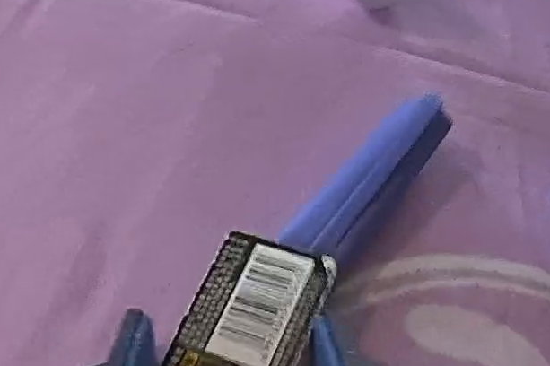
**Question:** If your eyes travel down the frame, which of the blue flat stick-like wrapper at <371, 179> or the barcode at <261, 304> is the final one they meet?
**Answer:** The barcode

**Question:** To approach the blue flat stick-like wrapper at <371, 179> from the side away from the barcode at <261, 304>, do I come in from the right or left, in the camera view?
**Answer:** Right

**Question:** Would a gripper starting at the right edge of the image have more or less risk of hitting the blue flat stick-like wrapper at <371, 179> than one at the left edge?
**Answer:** More

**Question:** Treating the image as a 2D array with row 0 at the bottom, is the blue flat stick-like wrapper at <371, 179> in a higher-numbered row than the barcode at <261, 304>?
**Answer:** Yes

